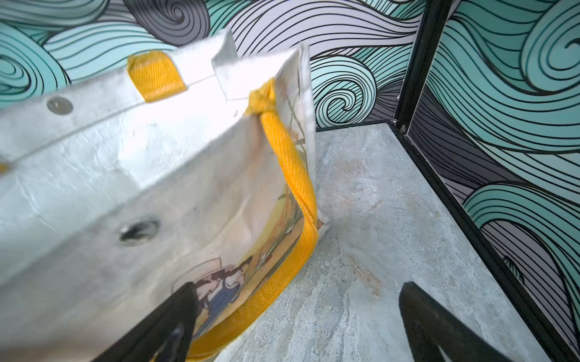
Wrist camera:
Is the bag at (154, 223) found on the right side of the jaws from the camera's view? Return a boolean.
False
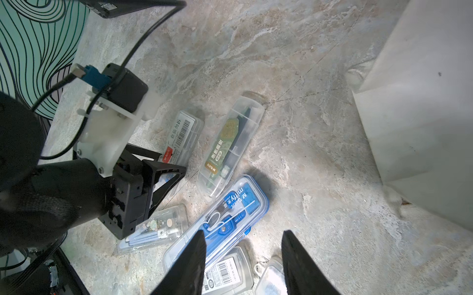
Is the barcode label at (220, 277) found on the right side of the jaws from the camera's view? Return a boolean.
False
